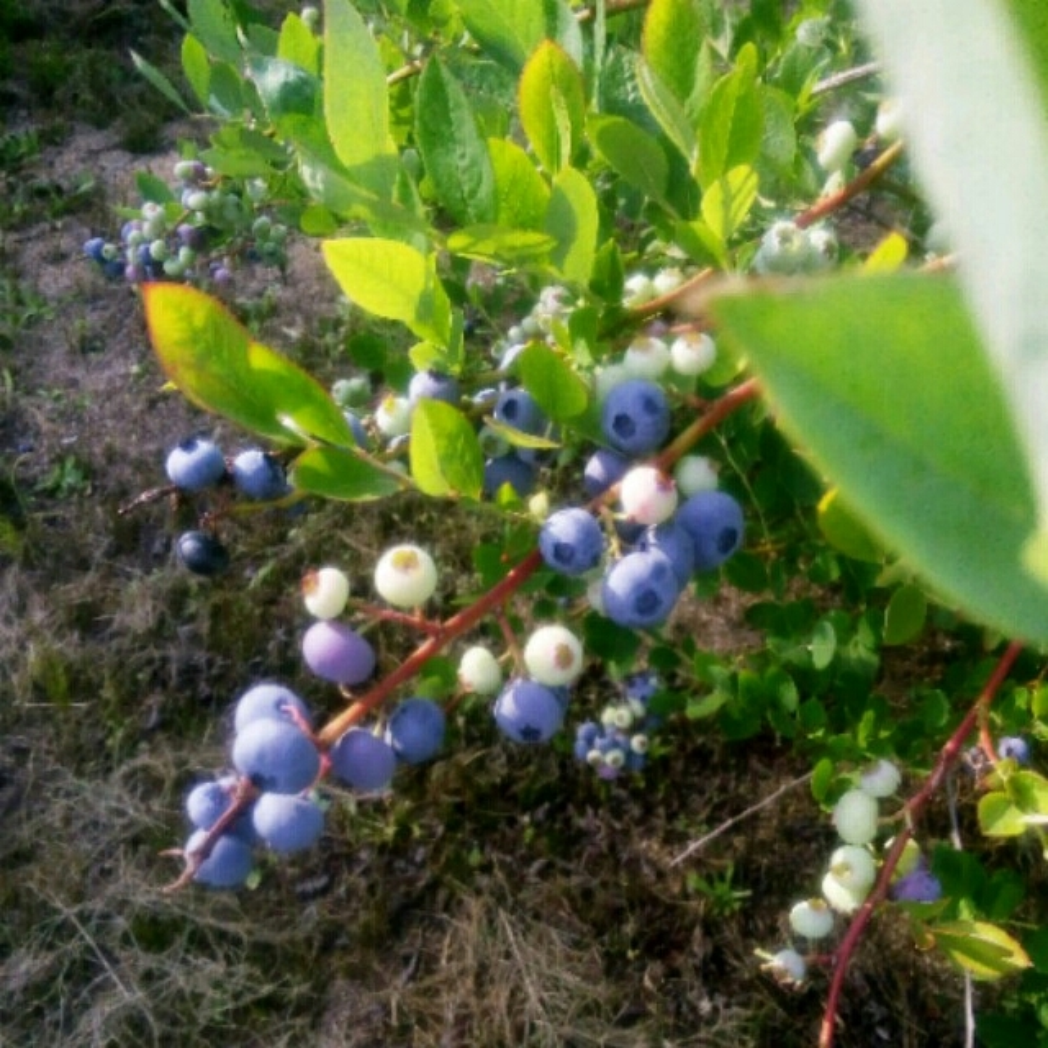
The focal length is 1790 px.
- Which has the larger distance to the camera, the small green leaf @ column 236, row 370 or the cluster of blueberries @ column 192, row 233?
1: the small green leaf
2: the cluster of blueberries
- 2: the cluster of blueberries
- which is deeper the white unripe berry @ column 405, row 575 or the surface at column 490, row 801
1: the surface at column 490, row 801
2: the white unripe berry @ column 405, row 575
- 1: the surface at column 490, row 801
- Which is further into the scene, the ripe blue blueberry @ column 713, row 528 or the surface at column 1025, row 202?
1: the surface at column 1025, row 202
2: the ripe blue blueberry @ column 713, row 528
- 2: the ripe blue blueberry @ column 713, row 528
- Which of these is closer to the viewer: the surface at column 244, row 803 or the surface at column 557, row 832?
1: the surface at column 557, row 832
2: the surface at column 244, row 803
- 2: the surface at column 244, row 803
